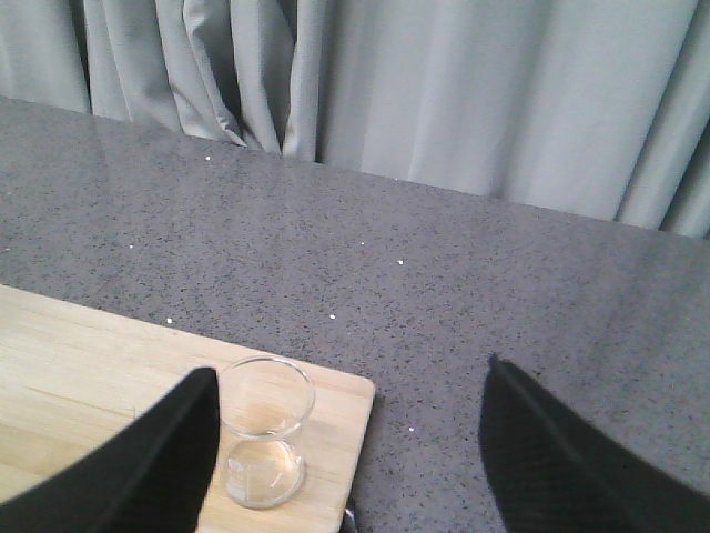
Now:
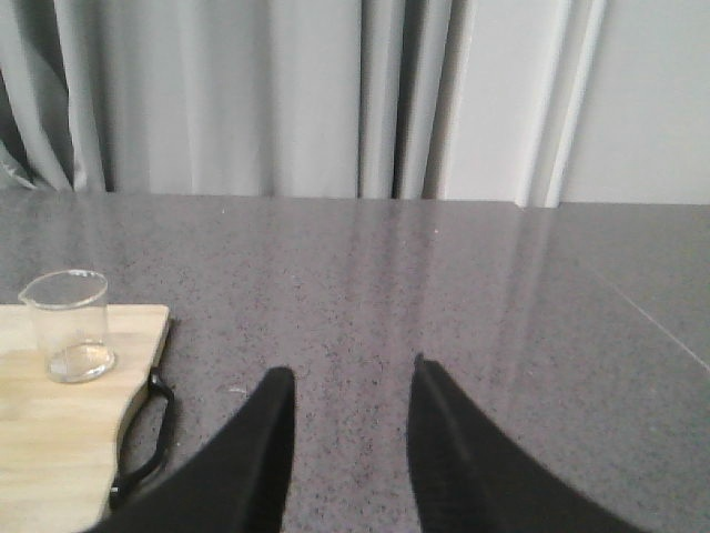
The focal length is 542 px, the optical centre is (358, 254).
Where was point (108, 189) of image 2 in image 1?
[317, 161]
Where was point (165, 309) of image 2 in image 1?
[371, 387]
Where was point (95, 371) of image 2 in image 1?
[280, 495]
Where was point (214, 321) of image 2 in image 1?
[426, 412]
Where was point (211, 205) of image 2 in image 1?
[427, 203]
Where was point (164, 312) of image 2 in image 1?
[369, 394]
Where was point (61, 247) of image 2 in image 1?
[261, 238]
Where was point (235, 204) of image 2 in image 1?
[456, 206]
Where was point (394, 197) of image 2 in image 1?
[664, 229]
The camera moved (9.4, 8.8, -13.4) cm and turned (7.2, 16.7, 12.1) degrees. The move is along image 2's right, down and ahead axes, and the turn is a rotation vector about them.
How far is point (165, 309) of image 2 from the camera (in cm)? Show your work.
In image 1: (371, 387)
Lens distortion: small
Without the rotation = (371, 387) rotated by (-7.2, -16.7, -12.1) degrees = (246, 478)
Parallax in y = 478 - 309 = 169 px
Pixels from centre = 478 - 254 = 224 px
Depth = (focal length · move down - pixels from centre · move ahead) / parallax = (542 · 8.8 - 224 · (-13.4)) / 169 = (4769.6 - (-3001.6)) / 169 = 7771.2 / 169 = 46.0 cm
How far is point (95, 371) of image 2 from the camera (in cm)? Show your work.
In image 1: (280, 495)
Lens distortion: small
Without the rotation = (280, 495) rotated by (-7.2, -16.7, -12.1) degrees = (166, 637)
Parallax in y = 637 - 371 = 266 px
Pixels from centre = 637 - 254 = 383 px
Depth = (focal length · move down - pixels from centre · move ahead) / parallax = (542 · 8.8 - 383 · (-13.4)) / 266 = (4769.6 - (-5132.2)) / 266 = 9901.8 / 266 = 37.2 cm
